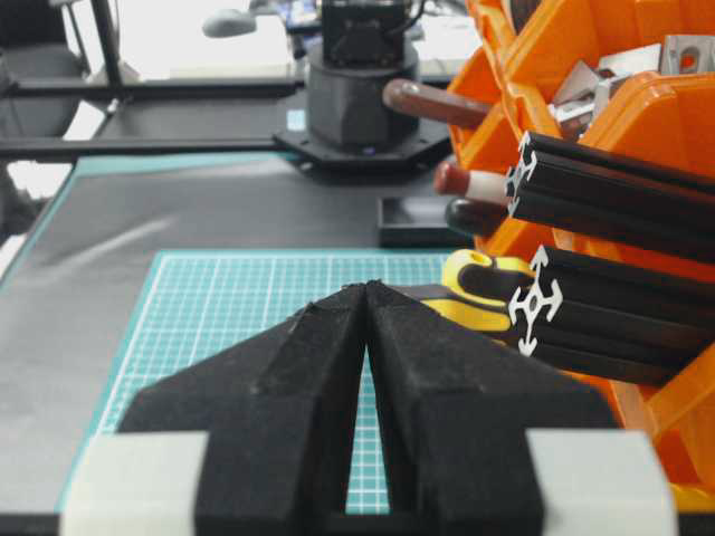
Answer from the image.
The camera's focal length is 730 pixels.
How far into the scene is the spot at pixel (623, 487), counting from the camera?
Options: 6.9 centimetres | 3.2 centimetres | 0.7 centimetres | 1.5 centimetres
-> 6.9 centimetres
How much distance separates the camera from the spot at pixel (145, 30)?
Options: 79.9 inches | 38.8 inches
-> 38.8 inches
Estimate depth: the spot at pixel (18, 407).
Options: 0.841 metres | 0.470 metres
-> 0.470 metres
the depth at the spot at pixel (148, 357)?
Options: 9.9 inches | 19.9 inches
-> 19.9 inches
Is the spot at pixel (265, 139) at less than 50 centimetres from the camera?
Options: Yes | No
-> No
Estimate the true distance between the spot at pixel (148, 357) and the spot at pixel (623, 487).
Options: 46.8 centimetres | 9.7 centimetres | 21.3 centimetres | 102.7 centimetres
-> 46.8 centimetres
